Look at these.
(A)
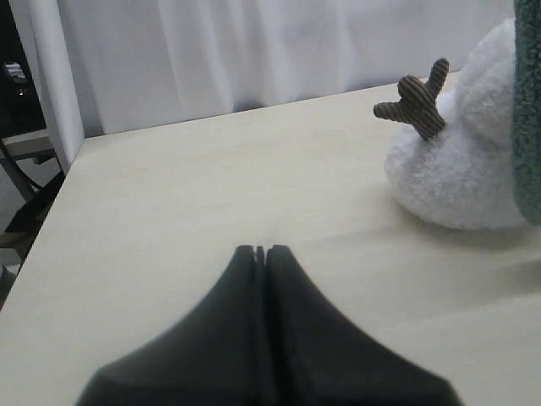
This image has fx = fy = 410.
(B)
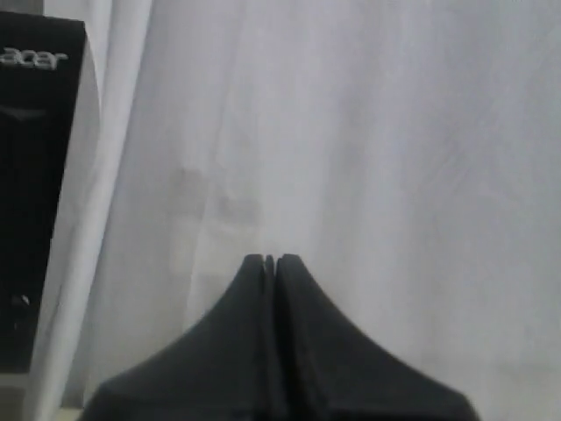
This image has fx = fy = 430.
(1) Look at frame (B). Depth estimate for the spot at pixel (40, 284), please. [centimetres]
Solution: 63.9 centimetres
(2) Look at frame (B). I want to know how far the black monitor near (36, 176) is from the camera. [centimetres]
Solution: 55.8 centimetres
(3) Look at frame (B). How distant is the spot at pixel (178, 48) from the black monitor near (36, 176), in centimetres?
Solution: 24.5 centimetres
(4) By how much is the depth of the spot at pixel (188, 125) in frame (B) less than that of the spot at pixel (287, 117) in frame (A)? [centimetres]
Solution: 8.8 centimetres
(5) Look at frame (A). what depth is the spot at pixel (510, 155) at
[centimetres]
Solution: 31.7 centimetres
